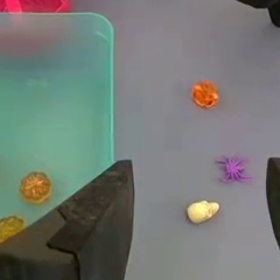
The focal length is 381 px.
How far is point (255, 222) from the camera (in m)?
0.295
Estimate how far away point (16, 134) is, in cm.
31.1
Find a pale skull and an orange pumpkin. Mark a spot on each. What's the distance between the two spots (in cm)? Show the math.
Pale skull: pixel (201, 211), depth ≈ 28.3 cm
Orange pumpkin: pixel (206, 94), depth ≈ 33.9 cm
Offset across the image ≈ 9.2 cm
Depth offset = 33.9 - 28.3 = 5.6 cm
Straight-line distance = √(offset across the image² + depth offset²) = √(9.2² + 5.6²) = 10.8 cm
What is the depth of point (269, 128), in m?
0.335
